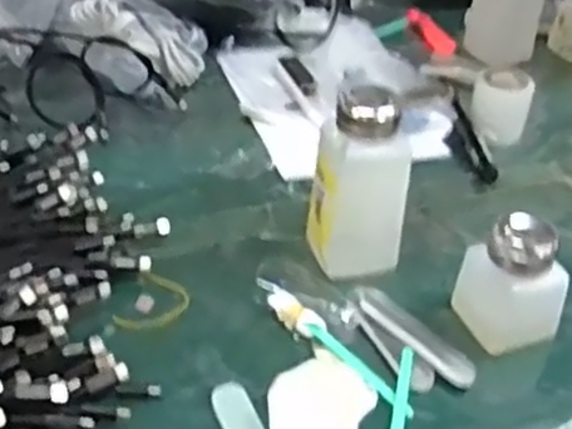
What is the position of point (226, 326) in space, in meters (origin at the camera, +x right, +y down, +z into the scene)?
(-0.038, 0.072, 0.538)

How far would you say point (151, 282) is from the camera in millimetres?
562

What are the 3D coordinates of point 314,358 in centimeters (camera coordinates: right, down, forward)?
(1.7, 8.8, 51.2)

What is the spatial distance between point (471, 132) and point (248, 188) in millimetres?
205

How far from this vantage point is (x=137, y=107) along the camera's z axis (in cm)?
76.1

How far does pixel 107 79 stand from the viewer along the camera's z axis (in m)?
0.770

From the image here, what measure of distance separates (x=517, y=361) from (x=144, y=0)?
48.5 cm

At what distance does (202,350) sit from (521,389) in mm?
196

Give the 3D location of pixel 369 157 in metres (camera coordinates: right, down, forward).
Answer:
(0.052, -0.036, 0.522)

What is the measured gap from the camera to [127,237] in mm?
573

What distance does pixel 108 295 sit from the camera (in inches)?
21.20

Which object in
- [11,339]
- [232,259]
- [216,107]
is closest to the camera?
[11,339]

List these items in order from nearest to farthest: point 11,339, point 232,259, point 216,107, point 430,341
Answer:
point 11,339 < point 430,341 < point 232,259 < point 216,107

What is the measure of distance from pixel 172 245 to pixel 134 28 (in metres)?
0.275

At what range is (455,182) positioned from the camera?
2.234ft

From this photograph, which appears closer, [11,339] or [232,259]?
[11,339]

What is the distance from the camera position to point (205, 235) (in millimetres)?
604

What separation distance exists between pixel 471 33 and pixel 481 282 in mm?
423

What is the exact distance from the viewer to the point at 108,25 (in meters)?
0.751

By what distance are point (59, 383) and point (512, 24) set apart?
578 millimetres

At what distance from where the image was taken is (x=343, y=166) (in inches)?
20.51

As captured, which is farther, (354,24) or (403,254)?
(354,24)

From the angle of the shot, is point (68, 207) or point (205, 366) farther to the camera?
point (68, 207)
